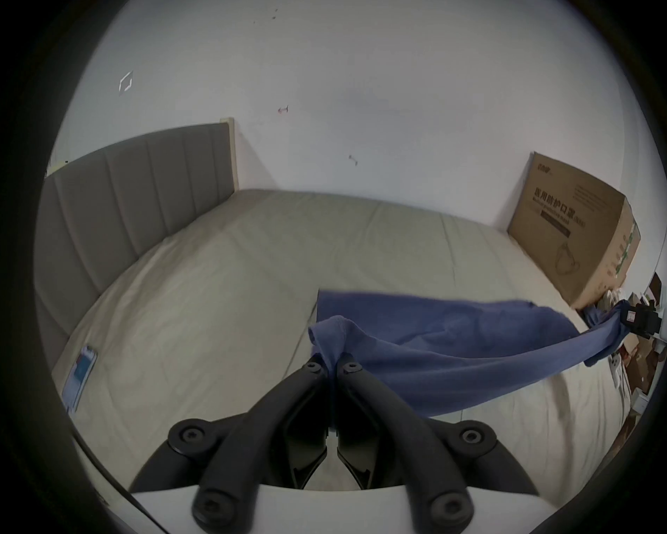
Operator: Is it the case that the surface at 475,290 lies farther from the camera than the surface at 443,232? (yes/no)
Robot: No
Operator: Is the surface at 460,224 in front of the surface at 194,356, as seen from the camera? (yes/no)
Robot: No
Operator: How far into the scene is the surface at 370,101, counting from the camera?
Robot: 63.2 centimetres
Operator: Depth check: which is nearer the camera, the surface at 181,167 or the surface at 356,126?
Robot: The surface at 181,167
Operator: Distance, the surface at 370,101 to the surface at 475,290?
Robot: 80.6 centimetres
